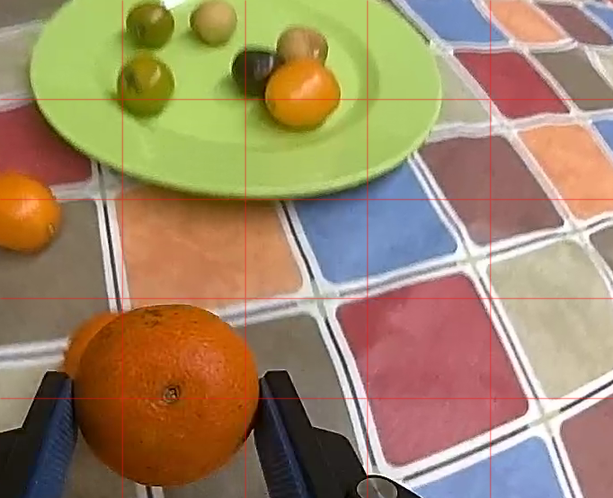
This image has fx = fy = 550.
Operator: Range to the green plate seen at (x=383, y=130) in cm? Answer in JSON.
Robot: {"value_cm": 25.9}
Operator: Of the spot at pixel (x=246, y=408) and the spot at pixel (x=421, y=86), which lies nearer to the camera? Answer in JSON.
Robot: {"value": "spot at pixel (x=246, y=408)"}
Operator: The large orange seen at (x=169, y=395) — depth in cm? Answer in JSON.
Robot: {"value_cm": 10.5}
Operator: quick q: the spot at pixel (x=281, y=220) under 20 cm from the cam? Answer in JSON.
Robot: {"value": false}
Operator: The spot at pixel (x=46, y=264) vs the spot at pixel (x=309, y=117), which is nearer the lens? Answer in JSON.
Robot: {"value": "spot at pixel (x=46, y=264)"}
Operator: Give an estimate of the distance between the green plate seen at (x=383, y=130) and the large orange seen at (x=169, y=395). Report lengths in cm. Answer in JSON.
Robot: {"value_cm": 18.7}
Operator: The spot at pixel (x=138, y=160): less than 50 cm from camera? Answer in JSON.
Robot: {"value": true}
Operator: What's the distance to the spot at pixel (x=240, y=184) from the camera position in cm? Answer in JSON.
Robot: {"value_cm": 22.0}
